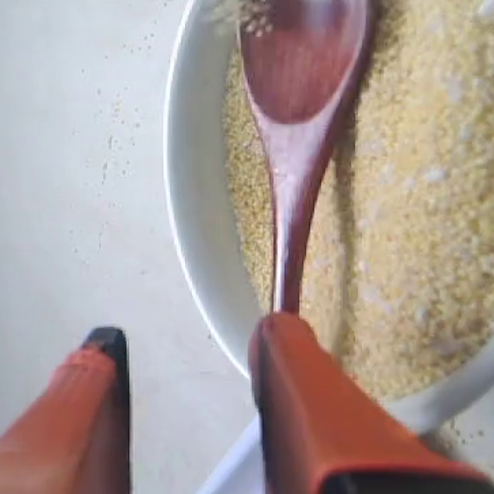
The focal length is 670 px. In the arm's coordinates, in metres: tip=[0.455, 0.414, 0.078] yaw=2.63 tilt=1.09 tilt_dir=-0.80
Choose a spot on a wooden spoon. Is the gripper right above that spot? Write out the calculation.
Wooden spoon: pixel (302, 55)
Spot straight below the gripper: (371, 348)
Error right in the picture ≈ -0.029 m
Error up in the picture ≈ 0.063 m
Picture right, in the arm's axes = (cos(yaw), sin(yaw)) = (cos(2.63), sin(2.63)) = (-0.872, 0.490)
Picture up, in the arm's axes = (-sin(yaw), cos(yaw)) = (-0.490, -0.872)
Move = error right * picture right + error up * picture up = -0.029 * (-0.872, 0.490) + 0.063 * (-0.490, -0.872) = (-0.006, -0.069) m
Target = tip + move = (0.455, 0.414) + (-0.006, -0.069) = (0.449, 0.345) m
Distance to move = sqrt((-0.006)^2 + (-0.069)^2) = 0.069 m
Lined up (within 0.02 m)? 0.069 >= 0.02, so no
